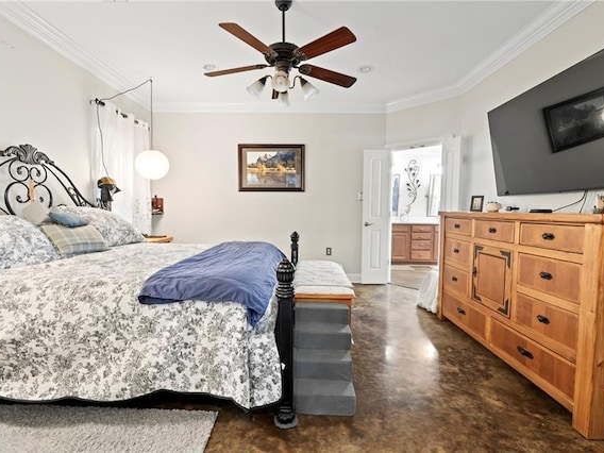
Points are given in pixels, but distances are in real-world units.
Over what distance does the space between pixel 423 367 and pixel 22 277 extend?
8.71 ft

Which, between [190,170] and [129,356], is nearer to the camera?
[129,356]

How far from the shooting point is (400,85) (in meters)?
3.97

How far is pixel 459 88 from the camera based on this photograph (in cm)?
395

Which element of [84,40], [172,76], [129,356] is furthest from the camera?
[172,76]

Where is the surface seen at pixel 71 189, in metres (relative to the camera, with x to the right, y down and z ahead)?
(-2.36, -0.38, 3.12)

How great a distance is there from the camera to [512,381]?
7.16 feet

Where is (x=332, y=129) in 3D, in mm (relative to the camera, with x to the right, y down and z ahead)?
(458, -1490, 4761)

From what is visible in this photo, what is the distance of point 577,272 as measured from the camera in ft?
5.69

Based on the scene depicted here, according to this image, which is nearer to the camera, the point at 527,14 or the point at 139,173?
the point at 527,14

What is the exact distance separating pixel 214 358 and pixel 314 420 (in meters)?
0.68

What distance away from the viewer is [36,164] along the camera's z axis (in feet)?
8.77

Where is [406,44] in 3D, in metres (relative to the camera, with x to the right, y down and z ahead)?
(0.99, -1.72, 2.95)

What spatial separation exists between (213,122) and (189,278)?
371 cm

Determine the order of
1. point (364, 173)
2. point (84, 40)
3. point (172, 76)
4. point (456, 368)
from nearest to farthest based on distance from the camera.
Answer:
point (456, 368) < point (84, 40) < point (172, 76) < point (364, 173)

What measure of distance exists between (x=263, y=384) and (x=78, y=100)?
133 inches

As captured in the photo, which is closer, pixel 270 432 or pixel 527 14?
pixel 270 432

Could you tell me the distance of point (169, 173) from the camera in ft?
15.7

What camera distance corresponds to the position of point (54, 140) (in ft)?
9.48

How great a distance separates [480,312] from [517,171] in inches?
51.0

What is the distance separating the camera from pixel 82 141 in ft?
10.7

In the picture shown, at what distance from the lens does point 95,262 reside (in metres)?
2.10

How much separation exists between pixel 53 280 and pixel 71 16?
2.29m
